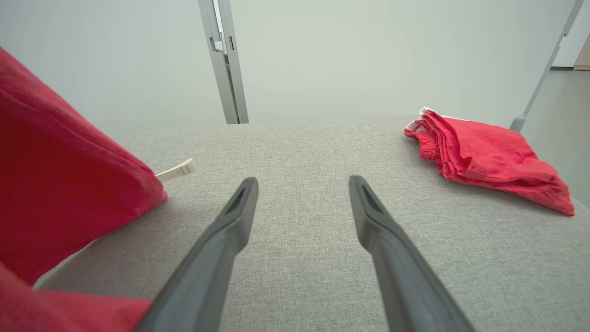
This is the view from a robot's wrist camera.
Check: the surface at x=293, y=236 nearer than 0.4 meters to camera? Yes
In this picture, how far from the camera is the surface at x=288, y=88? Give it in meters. 0.703 meters
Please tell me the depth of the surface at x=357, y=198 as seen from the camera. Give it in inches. 3.6 inches
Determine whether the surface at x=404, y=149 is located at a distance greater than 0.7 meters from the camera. No
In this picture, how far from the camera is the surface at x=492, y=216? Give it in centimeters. 23.2 centimeters
